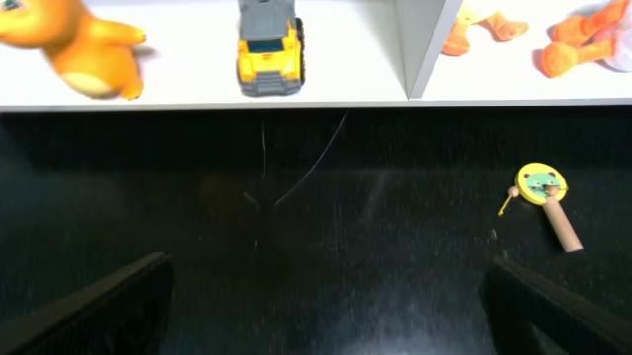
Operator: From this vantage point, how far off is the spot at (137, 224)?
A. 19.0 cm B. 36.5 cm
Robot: B
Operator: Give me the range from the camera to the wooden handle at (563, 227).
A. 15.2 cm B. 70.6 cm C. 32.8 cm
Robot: C
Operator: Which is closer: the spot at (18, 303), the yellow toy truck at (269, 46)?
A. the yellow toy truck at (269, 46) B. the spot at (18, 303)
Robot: A
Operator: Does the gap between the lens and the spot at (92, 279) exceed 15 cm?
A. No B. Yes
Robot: B
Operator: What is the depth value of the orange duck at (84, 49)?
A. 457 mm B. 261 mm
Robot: B
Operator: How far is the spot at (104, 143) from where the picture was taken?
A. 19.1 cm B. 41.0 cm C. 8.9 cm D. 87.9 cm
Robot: B
